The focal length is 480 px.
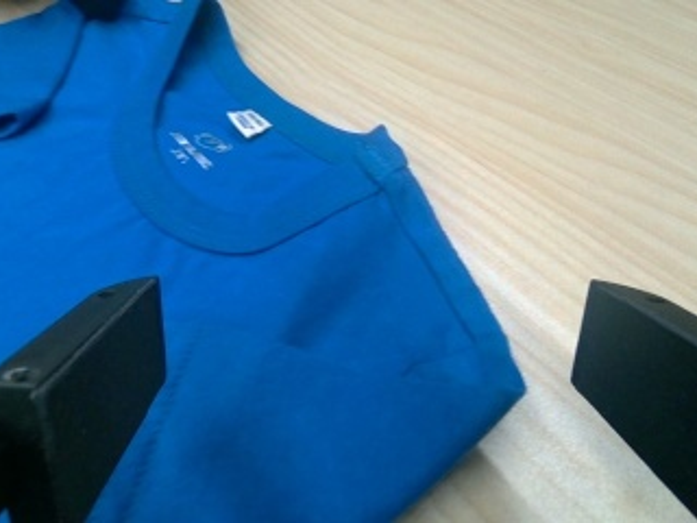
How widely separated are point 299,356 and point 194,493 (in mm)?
41

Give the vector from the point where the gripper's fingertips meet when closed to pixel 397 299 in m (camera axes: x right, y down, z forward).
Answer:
(0.012, 0.005, 0.031)

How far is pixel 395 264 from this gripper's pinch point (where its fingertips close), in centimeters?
4.0

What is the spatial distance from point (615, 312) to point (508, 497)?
57 mm

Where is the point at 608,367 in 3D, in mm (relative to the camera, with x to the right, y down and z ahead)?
(47, 19, 88)

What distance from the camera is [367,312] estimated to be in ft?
0.464

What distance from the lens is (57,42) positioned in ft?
0.719

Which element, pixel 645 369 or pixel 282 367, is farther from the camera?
pixel 282 367

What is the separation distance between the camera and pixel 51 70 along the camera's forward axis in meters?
0.208

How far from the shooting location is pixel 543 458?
0.397 feet

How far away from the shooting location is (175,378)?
11.0cm

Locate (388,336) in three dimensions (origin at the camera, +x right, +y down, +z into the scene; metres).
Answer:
(0.011, 0.022, 0.137)

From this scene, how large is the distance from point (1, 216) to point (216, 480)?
0.124m

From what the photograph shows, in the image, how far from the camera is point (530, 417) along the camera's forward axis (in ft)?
0.417

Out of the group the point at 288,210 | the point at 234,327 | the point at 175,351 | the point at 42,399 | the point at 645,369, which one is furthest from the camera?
the point at 288,210

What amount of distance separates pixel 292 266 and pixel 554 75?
15.4 cm

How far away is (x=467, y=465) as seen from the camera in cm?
12.0

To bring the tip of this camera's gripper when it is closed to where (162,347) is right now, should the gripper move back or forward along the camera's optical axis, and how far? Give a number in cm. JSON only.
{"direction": "back", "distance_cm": 2.3}

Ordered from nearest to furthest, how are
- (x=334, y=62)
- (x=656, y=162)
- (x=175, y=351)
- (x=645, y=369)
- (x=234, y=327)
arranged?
1. (x=645, y=369)
2. (x=175, y=351)
3. (x=234, y=327)
4. (x=656, y=162)
5. (x=334, y=62)

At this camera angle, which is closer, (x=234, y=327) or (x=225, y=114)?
(x=234, y=327)

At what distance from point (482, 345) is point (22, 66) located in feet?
0.757

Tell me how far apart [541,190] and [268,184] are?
98 millimetres

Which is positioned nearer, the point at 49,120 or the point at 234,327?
the point at 234,327

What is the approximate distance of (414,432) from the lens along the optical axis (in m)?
0.116

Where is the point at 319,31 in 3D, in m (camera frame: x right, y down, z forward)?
(-0.015, -0.115, 0.235)

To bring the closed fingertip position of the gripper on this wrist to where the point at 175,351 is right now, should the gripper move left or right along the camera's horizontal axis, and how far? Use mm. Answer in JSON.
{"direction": "left", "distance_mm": 45}

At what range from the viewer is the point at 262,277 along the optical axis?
0.148 meters
